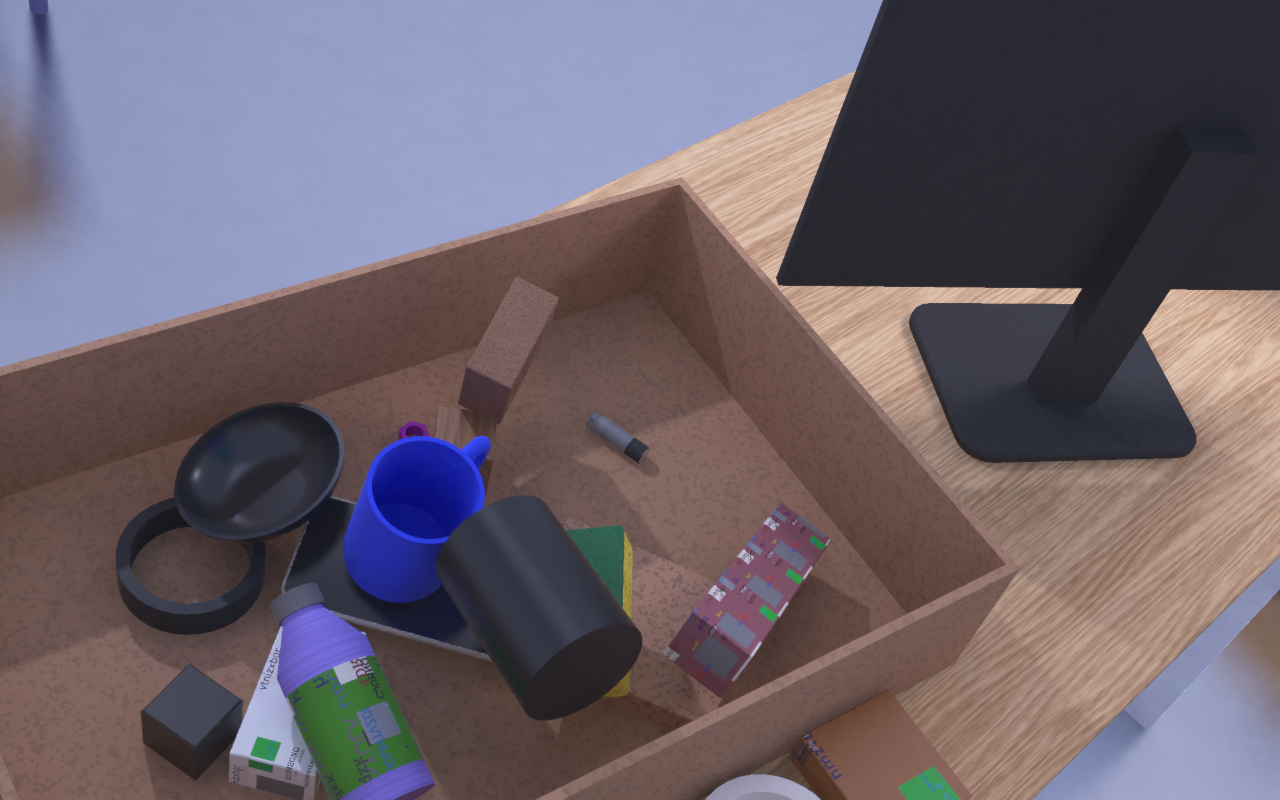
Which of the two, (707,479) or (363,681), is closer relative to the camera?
(363,681)

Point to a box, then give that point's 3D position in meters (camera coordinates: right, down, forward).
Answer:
(747, 600), at (0.067, 0.126, 0.950)

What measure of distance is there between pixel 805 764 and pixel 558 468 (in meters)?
0.28

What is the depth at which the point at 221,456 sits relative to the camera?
1011 millimetres

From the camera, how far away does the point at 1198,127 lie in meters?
1.07

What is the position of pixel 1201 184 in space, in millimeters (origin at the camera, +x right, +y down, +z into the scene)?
(399, -153, 1076)

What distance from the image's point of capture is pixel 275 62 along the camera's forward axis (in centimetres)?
239.3

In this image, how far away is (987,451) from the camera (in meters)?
1.20

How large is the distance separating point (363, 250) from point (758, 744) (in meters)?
1.38

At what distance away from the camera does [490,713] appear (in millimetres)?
965

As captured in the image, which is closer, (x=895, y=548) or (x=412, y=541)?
(x=412, y=541)

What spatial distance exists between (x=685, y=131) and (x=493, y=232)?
1459 millimetres

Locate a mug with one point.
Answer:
[537, 607]

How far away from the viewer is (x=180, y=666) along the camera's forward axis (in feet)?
3.09

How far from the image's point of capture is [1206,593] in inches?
45.75

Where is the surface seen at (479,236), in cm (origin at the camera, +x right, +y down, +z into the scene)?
(-11.4, -11.6, 107.8)

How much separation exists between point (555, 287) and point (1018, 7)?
0.41m

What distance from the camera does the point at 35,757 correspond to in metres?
0.88

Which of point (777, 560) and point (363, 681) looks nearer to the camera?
point (363, 681)
